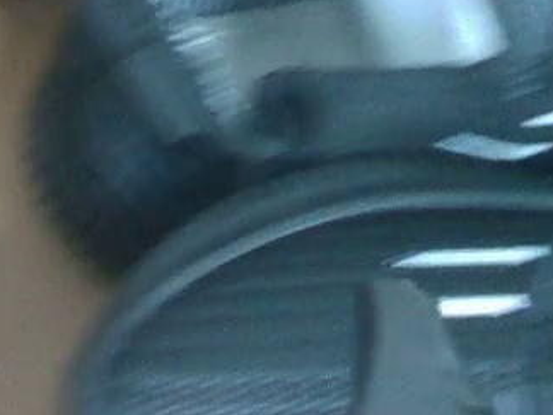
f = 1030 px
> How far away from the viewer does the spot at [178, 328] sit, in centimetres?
22.8 centimetres.
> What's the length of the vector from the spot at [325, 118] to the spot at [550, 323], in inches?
2.9 inches.
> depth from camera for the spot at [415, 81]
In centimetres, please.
23.4 centimetres.
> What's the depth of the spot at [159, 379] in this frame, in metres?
0.226 metres.
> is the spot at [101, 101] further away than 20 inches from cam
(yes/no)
No.
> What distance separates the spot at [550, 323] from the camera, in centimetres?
25.1 centimetres.
